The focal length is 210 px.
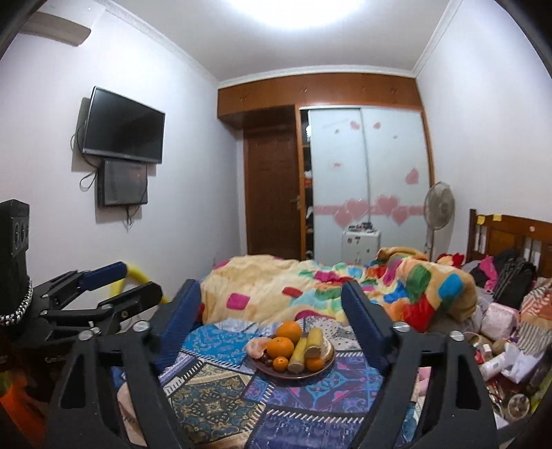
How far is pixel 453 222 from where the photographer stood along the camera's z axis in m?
1.45

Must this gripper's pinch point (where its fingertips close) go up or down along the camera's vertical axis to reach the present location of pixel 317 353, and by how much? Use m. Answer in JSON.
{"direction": "down", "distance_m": 0.217}

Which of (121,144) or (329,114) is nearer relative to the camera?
(121,144)

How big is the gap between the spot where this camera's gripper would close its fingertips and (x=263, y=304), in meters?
0.72

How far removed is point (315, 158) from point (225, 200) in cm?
126.2

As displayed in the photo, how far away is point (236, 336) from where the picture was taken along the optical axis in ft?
1.78

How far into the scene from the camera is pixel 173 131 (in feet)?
5.46

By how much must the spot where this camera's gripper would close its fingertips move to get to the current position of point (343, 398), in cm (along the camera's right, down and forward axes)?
(13.7, 28.1, 16.0)

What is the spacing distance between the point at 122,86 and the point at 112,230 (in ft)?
3.44

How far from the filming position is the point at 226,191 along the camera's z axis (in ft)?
9.06

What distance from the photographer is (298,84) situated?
6.836 ft

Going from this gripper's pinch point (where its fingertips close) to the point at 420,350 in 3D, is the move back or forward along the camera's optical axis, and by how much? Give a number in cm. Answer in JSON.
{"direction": "back", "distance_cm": 6.8}

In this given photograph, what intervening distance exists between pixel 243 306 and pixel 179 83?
2.08 m

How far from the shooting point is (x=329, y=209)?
7.315 feet

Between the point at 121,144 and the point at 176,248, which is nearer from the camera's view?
the point at 121,144

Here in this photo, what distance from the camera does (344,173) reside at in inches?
84.15

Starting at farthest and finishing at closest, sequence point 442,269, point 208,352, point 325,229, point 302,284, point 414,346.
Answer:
point 325,229
point 302,284
point 442,269
point 208,352
point 414,346

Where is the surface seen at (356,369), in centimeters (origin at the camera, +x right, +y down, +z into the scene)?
(19.0, 30.7, 36.7)

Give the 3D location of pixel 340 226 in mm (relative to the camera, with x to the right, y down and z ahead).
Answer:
(759, -29, 2210)

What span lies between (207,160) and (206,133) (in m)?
0.32

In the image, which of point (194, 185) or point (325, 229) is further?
point (325, 229)

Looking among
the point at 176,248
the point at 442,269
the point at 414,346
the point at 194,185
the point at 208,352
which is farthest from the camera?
the point at 194,185

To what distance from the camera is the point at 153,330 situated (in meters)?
0.07

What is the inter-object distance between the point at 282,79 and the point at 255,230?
2.11m

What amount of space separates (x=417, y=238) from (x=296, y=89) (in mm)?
2164

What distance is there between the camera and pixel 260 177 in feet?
9.86

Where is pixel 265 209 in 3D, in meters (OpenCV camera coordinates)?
(-0.059, -0.284, 3.039)
